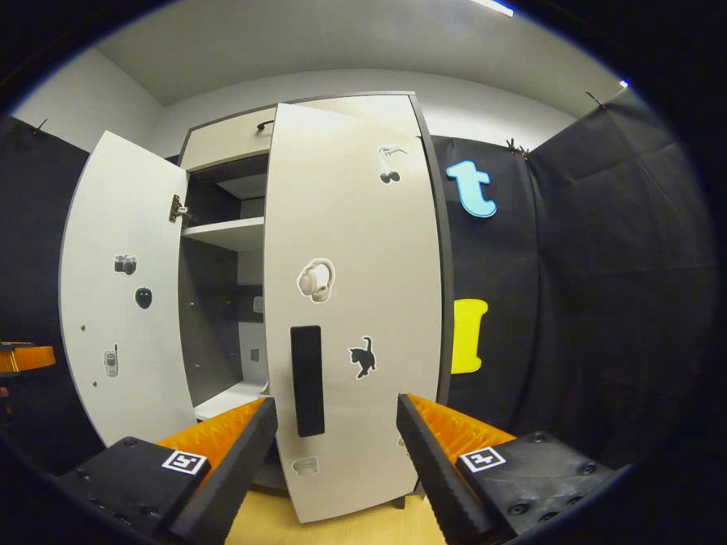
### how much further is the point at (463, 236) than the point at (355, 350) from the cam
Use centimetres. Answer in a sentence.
Taking the point at (355, 350) as the reference, the point at (463, 236) is farther away by 65.7 cm.

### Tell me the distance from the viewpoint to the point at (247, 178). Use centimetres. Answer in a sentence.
From the viewpoint of this photo, the point at (247, 178) is 54.9 cm away.

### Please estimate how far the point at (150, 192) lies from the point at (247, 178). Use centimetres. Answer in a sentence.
The vector from the point at (150, 192) to the point at (247, 178) has a length of 26.6 cm.

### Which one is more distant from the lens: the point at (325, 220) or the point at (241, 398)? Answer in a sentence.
When the point at (325, 220) and the point at (241, 398) are compared by camera distance, the farther is the point at (241, 398).

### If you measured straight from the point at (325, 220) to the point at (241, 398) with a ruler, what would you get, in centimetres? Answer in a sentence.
The actual distance between the point at (325, 220) and the point at (241, 398) is close to 53.0 cm.

